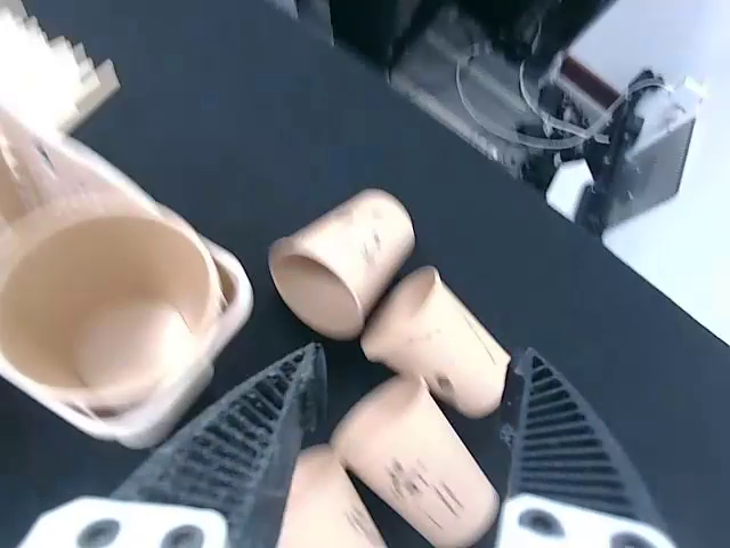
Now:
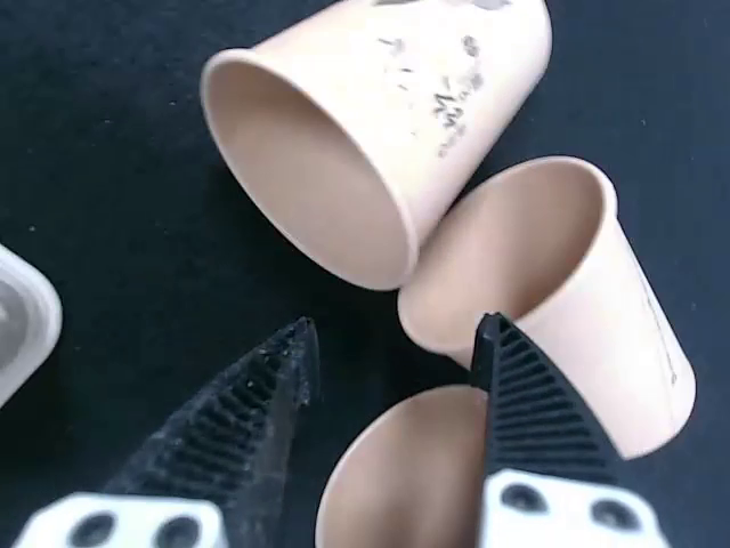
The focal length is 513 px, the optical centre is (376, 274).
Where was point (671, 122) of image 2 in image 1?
[494, 241]
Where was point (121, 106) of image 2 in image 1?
hidden
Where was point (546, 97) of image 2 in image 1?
[424, 241]
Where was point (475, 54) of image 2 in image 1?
[375, 234]
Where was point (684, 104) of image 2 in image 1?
[500, 231]
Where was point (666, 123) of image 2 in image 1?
[492, 242]
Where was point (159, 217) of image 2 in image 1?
[252, 324]
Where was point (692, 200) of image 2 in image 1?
[517, 277]
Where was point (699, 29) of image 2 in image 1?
[500, 192]
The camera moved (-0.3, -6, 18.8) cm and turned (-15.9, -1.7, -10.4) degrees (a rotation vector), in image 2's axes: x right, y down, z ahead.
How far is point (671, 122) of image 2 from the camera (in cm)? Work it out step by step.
Match in image 1: (494, 241)
Lens distortion: small
With the camera's turn undone = (494, 241) rotated by (15.9, 1.7, 10.4) degrees = (535, 117)
Shift in x = 535 - 671 = -136 px
Pixels from centre = 535 - 376 = 159 px
Depth = (focal length · move right - pixels from centre · move ahead) / shift = (513 · (-0.3) - 159 · 18.8) / (-136) = (-153.9 - 2989.2) / (-136) = -3143.1 / (-136) = 23.1 cm
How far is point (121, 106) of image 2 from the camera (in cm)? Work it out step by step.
Match in image 1: hidden, so can't triangulate
Depth ≈ 15.8 cm
